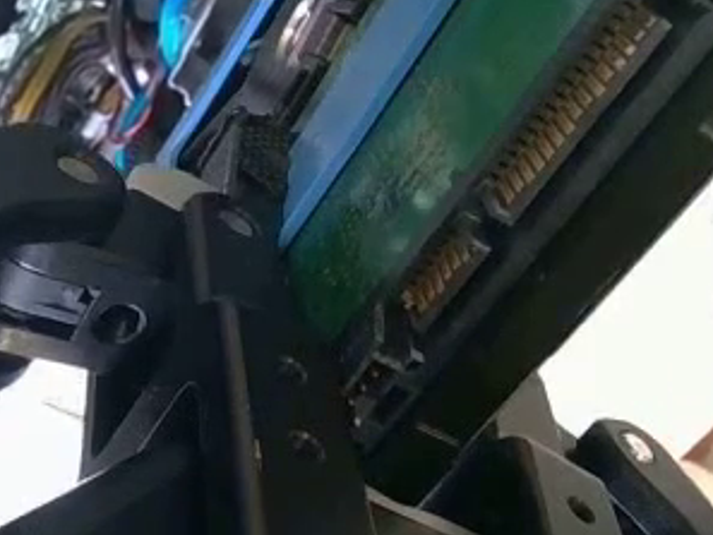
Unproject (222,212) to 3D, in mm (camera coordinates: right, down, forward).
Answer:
(-16, -7, 113)

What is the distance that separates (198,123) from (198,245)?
0.298 ft

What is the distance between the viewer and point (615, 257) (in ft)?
0.319

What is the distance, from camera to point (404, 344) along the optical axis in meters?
0.104

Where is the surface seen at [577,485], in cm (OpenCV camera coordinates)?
(2.3, 2.2, 10.0)

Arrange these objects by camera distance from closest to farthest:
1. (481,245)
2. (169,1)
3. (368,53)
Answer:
(481,245), (368,53), (169,1)

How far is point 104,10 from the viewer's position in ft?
0.991

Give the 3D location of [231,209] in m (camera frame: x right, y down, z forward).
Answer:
(-0.015, -0.007, 0.115)

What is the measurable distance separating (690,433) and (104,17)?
0.393 meters

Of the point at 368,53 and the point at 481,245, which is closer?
the point at 481,245

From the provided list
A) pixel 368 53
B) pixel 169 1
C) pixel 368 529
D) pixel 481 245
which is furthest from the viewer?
pixel 169 1

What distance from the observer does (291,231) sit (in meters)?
0.125

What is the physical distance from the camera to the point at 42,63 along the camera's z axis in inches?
11.82

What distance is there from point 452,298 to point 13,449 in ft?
0.730

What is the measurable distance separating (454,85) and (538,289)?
25 mm

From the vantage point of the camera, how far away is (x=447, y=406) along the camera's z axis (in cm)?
10.7

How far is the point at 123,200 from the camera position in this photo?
4.19 inches

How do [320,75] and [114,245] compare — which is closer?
[114,245]

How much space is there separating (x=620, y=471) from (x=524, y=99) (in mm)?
48

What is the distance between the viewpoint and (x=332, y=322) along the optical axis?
0.111 meters

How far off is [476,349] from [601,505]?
20mm

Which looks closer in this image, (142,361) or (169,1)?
(142,361)

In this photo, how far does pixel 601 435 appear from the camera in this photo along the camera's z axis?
12.0 centimetres
